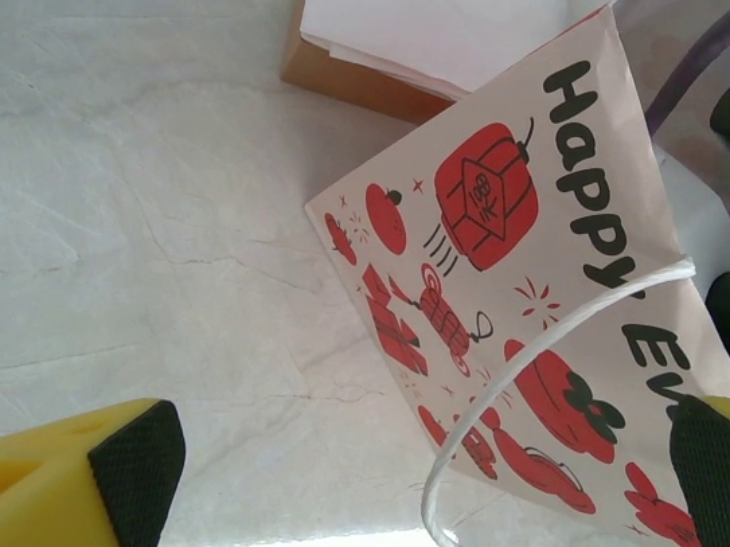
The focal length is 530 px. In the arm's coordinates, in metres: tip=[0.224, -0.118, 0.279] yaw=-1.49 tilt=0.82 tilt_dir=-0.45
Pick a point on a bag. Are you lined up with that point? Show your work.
Bag: at (518, 207)
Spot straight below the gripper: (216, 373)
Gap right in the picture ≈ 0.064 m
Gap up in the picture ≈ 0.060 m
Picture right, in the arm's axes = (cos(yaw), sin(yaw)) = (cos(-1.49), sin(-1.49)) = (0.081, -0.997)
Picture up, in the arm's axes = (-sin(yaw), cos(yaw)) = (0.997, 0.081)
Move = gap right × picture right + gap up × picture up = 0.064 × (0.081, -0.997) + 0.060 × (0.997, 0.081) = (0.065, -0.059) m
New position = tip + move = (0.224, -0.118) + (0.065, -0.059) = (0.289, -0.177) m
Distance to move = √(0.065² + (-0.059)²) = 0.088 m
Lined up (within 0.02 m)? 0.088 ≥ 0.02, so no
